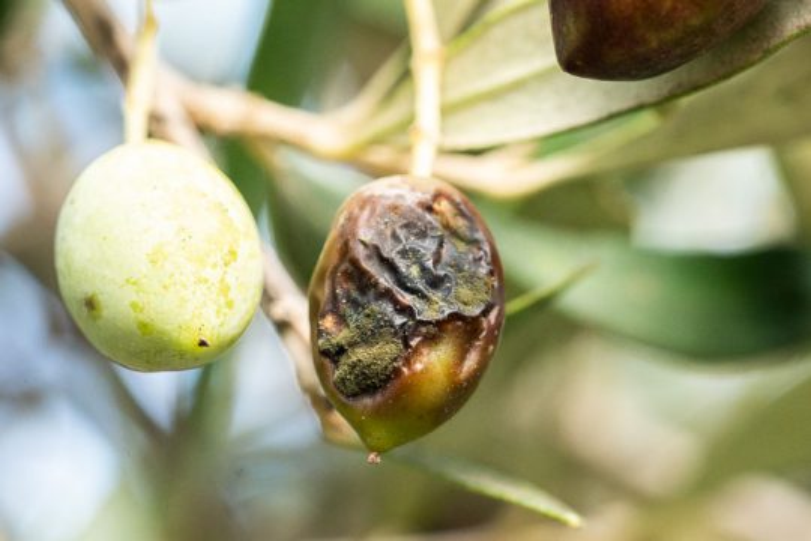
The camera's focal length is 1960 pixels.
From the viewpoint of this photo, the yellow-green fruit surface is 153 mm away.
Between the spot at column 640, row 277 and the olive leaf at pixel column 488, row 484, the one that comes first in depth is the olive leaf at pixel column 488, row 484.
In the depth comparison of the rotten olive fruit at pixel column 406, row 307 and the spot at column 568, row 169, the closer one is the rotten olive fruit at pixel column 406, row 307.
